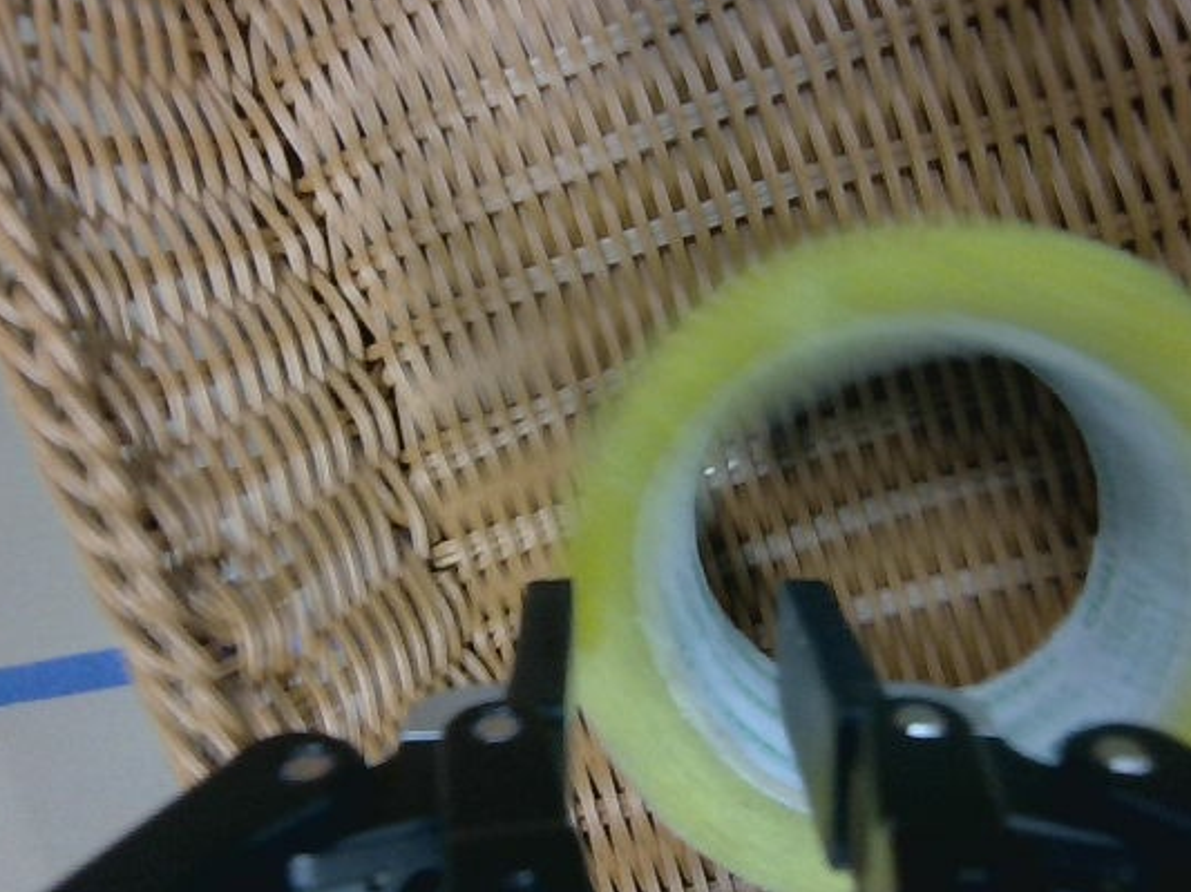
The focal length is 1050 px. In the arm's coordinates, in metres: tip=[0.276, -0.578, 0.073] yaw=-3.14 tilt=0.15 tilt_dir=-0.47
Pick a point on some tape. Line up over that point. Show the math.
Tape: at (1180, 638)
Where the gripper would land: (695, 583)
Offset right in the picture ≈ 0.079 m
Offset up in the picture ≈ -0.004 m
Picture right, in the arm's axes = (cos(yaw), sin(yaw)) = (cos(-3.14), sin(-3.14)) = (-1.000, -0.002)
Picture up, in the arm's axes = (-sin(yaw), cos(yaw)) = (0.002, -1.000)
Move = offset right × picture right + offset up × picture up = 0.079 × (-1.000, -0.002) + (-0.004) × (0.002, -1.000) = (-0.079, 0.004) m
Target = tip + move = (0.276, -0.578) + (-0.079, 0.004) = (0.197, -0.574) m
Distance to move = √((-0.079)² + 0.004²) = 0.079 m
Lined up already (within 0.02 m)? 0.079 ≥ 0.02, so no
